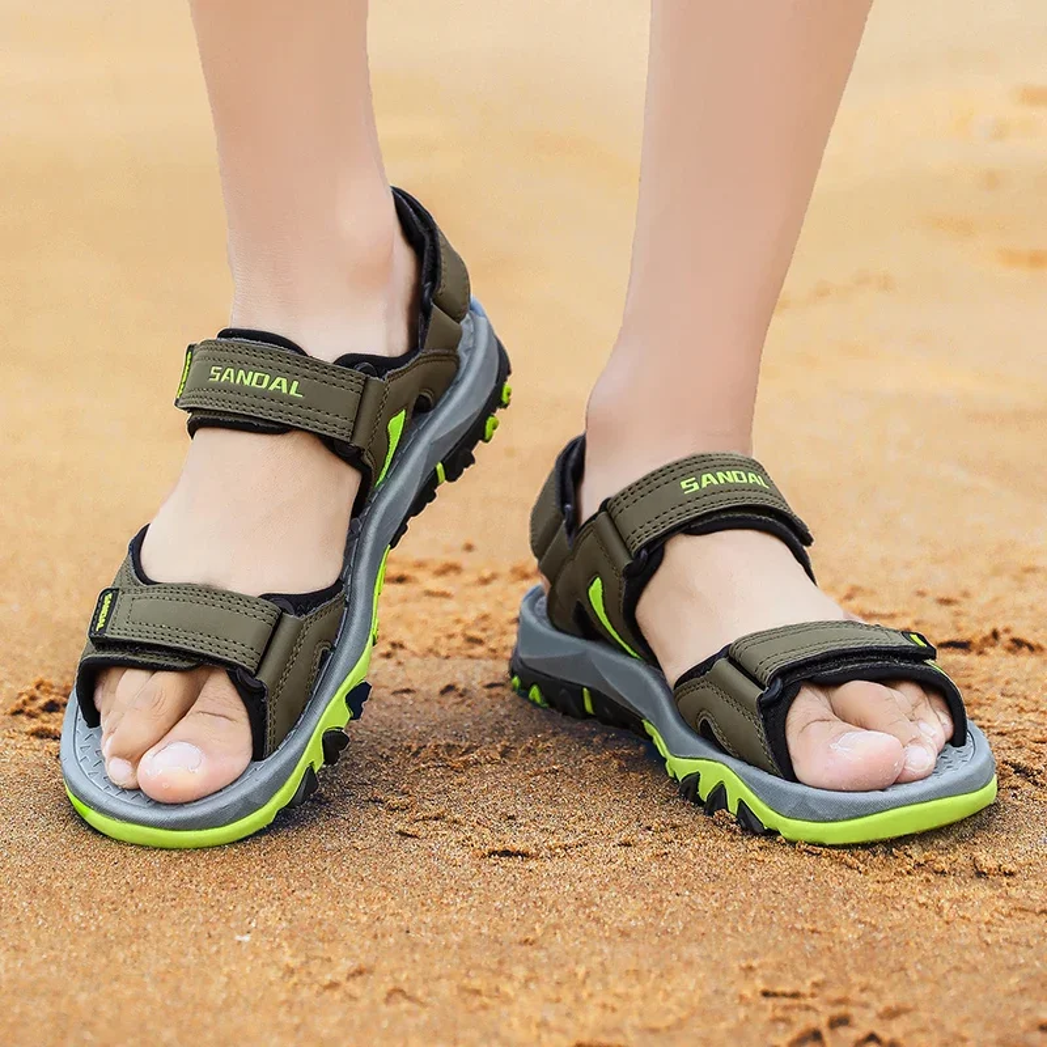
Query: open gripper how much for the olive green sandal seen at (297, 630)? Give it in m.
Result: 0.111m
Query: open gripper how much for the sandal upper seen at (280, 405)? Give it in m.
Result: 0.083m
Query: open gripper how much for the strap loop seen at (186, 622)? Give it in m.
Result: 0.026m
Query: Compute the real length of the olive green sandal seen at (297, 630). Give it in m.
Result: 0.266m
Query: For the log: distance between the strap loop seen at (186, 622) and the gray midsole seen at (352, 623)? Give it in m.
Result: 0.074m
